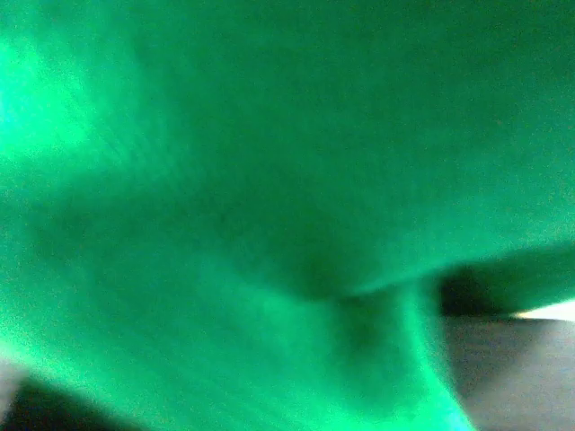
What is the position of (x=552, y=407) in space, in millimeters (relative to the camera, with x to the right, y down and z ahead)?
(23, 16, 29)

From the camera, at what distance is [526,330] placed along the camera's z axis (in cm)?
3.3

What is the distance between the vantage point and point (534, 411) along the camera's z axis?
29mm

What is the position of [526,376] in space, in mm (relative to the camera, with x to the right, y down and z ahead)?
(21, 15, 31)

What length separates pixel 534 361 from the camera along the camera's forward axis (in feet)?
0.104

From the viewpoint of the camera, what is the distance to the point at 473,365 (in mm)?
31

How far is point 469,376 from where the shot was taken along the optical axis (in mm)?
31

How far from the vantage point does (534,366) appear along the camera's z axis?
31 mm

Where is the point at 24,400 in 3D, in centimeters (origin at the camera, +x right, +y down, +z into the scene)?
(-2.3, 1.6, 3.0)

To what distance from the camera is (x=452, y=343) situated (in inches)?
1.29

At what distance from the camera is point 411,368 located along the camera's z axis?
0.101 feet

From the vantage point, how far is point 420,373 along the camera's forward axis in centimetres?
3.0

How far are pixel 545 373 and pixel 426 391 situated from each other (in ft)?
0.037
